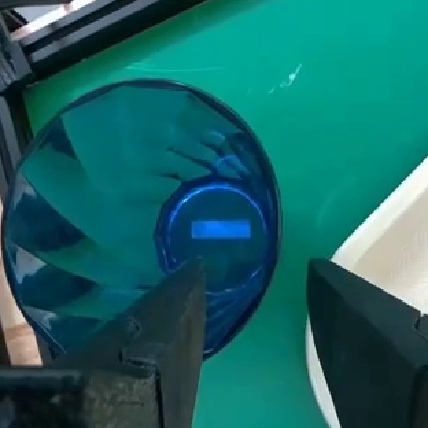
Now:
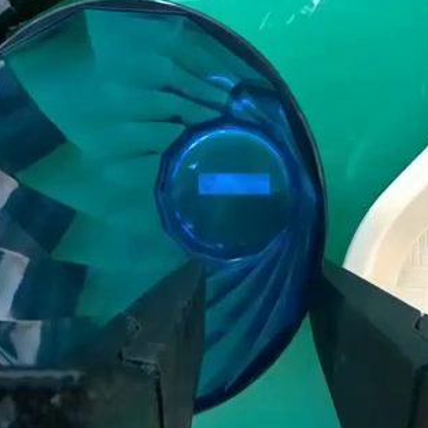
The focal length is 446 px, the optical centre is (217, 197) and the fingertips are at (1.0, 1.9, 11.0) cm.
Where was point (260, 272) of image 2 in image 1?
[235, 304]
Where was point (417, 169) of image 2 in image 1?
[386, 208]
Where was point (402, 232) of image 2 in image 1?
[374, 259]
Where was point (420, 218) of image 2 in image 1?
[387, 250]
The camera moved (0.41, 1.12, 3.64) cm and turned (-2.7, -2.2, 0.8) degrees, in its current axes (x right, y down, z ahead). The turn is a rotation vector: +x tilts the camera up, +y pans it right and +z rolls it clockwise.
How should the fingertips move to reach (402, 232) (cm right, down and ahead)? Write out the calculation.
In image 1: (374, 259)
Lens distortion: small
With the camera's turn undone = (374, 259) rotated by (2.7, 2.2, -0.8) degrees = (393, 236)
Shift in x = 393 - 402 = -9 px, too small to triangulate
Depth ~ 16.6 cm
Right of the camera = (x - centre x) * depth / focal length = (402 - 217) * 16.6 / 446 = 6.9 cm
Down from the camera = (y - centre y) * depth / focal length = (232 - 197) * 16.6 / 446 = 1.3 cm
From the fingertips = (right, down, depth) - fingertips = (6.9, 1.3, 16.6) - (1.0, 1.9, 11.0) = (5.9, -0.6, 5.6) cm
Between the fingers? no
